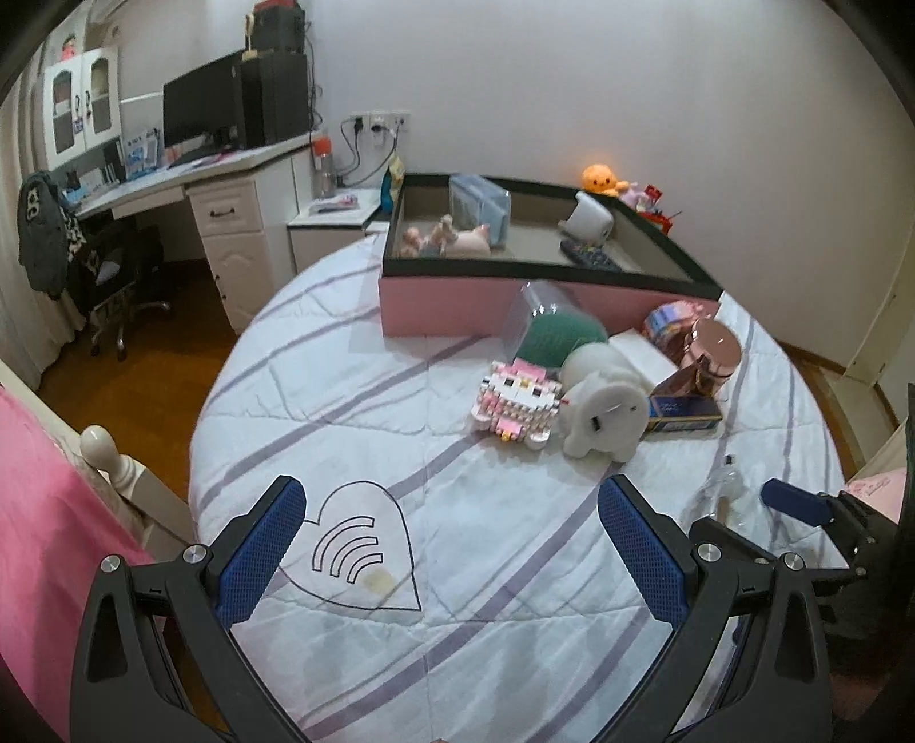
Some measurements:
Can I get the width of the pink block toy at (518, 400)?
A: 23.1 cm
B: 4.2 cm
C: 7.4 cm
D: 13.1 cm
B
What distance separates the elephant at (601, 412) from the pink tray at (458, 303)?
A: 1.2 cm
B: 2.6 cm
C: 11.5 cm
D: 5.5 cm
C
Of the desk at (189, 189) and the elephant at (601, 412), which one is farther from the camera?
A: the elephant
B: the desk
B
